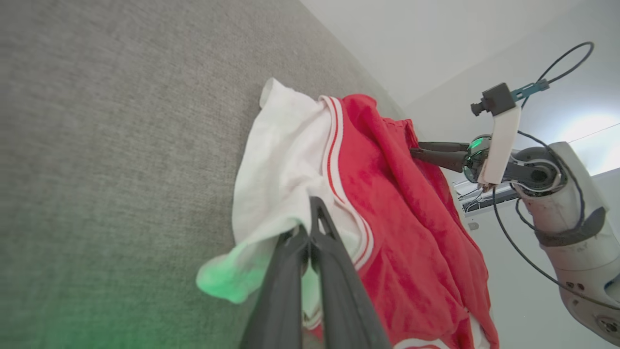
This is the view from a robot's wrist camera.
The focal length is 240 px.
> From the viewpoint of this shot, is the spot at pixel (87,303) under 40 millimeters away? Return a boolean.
false
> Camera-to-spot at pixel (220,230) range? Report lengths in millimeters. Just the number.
102
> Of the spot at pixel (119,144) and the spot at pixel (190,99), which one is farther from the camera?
spot at pixel (190,99)
